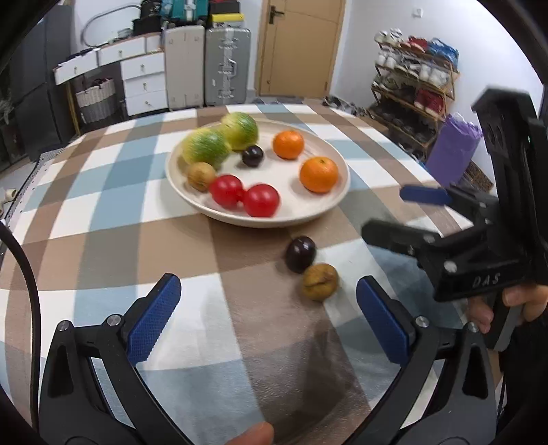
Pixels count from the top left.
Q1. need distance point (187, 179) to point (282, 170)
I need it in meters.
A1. 0.122 meters.

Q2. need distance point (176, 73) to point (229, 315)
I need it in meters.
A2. 1.974 meters.

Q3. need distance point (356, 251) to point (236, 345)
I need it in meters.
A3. 0.143 meters.

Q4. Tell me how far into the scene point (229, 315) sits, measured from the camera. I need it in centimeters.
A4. 14.3 centimeters.

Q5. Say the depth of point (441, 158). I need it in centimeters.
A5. 111.0 centimeters.

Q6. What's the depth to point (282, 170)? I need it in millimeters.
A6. 273 millimeters.

